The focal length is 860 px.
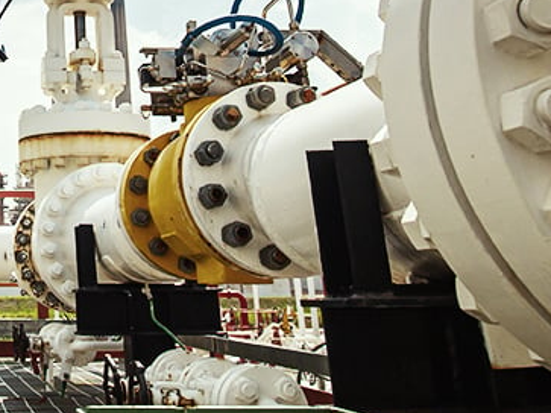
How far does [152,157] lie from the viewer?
3351 millimetres

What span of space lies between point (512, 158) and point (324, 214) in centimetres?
67

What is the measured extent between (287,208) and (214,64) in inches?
42.0

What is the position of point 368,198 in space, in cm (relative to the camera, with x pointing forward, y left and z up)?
(157, -16, 2)

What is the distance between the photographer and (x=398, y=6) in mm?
1175

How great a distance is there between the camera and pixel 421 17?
3.68 feet

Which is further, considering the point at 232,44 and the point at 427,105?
the point at 232,44

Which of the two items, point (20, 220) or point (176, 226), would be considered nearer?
point (176, 226)

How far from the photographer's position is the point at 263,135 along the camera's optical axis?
2453mm

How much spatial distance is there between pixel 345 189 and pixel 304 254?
811 mm

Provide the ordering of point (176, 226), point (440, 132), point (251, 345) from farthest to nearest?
point (251, 345), point (176, 226), point (440, 132)

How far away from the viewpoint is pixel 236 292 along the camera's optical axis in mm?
8966

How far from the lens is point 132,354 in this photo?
3.94 metres

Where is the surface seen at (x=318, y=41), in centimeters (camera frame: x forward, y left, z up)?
(281, -14, 54)

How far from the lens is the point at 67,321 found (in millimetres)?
5569

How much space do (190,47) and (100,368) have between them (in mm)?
3647

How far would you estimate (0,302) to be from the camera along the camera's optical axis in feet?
74.4

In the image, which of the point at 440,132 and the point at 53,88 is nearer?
the point at 440,132

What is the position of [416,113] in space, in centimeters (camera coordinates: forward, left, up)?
(112, -18, 12)

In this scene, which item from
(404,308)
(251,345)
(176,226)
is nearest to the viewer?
(404,308)

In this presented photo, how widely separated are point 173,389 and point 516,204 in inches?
72.1

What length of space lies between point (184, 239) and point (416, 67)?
2028 mm

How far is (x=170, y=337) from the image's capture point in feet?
13.1
